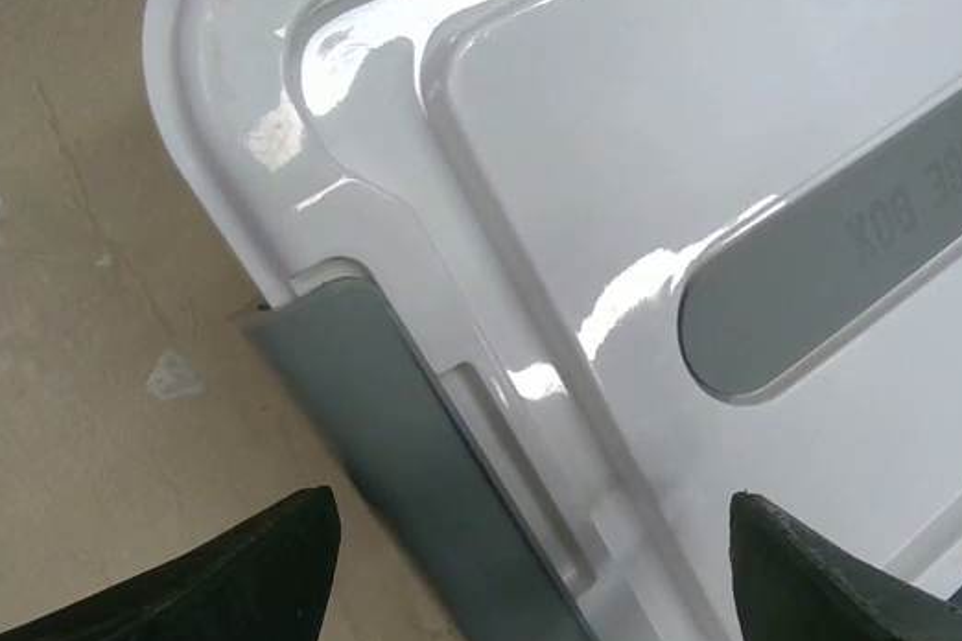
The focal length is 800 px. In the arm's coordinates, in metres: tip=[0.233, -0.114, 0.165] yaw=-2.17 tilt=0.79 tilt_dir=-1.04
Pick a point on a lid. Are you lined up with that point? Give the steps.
Lid: pixel (806, 205)
Spot straight below the gripper: (526, 501)
Offset right in the picture ≈ 0.063 m
Offset up in the picture ≈ 0.057 m
Picture right, in the arm's axes = (cos(yaw), sin(yaw)) = (cos(-2.17), sin(-2.17)) = (-0.564, -0.826)
Picture up, in the arm's axes = (-sin(yaw), cos(yaw)) = (0.826, -0.564)
Move = offset right · picture right + offset up · picture up = 0.063 · (-0.564, -0.826) + 0.057 · (0.826, -0.564) = (0.012, -0.084) m
Target = tip + move = (0.233, -0.114) + (0.012, -0.084) = (0.245, -0.198) m
Distance to move = √(0.012² + (-0.084)²) = 0.085 m
Lined up (within 0.02 m)? 0.085 ≥ 0.02, so no
